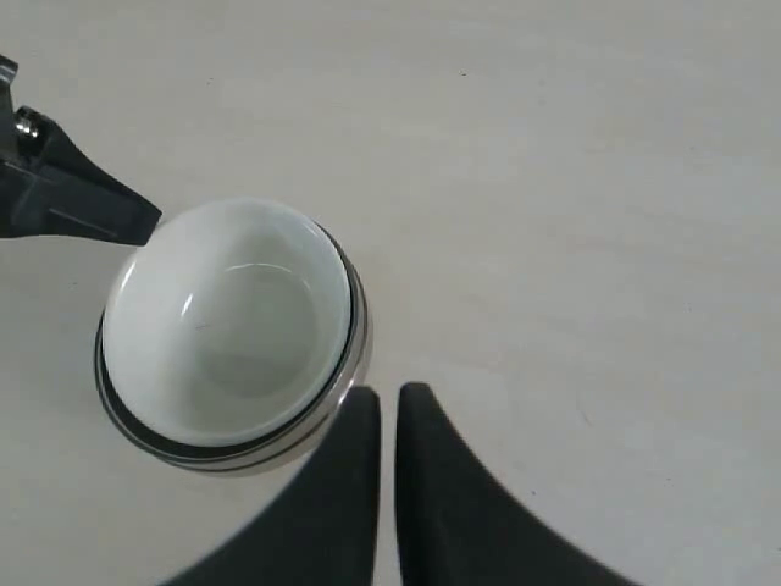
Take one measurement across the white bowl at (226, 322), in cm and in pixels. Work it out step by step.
Actual size ≈ 12.9 cm
Edge pixels: (134, 415), (320, 230)
Apparent size = sqrt((320 - 134)^2 + (415 - 230)^2) = 262 px
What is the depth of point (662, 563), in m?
0.295
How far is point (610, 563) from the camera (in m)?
0.298
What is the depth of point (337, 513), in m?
0.073
